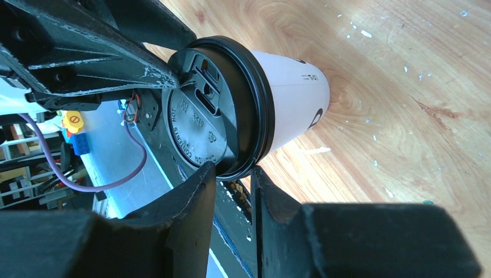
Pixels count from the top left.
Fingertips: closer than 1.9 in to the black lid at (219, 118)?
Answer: yes
